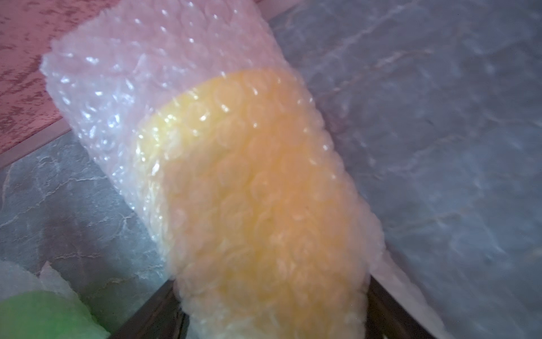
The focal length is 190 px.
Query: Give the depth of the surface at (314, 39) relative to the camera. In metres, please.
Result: 0.139 m.
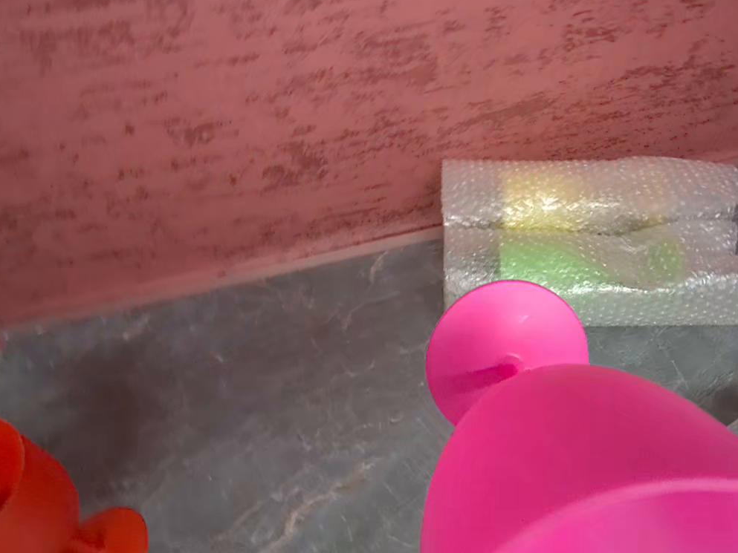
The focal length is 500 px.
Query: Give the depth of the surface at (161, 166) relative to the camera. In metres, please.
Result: 0.524 m.
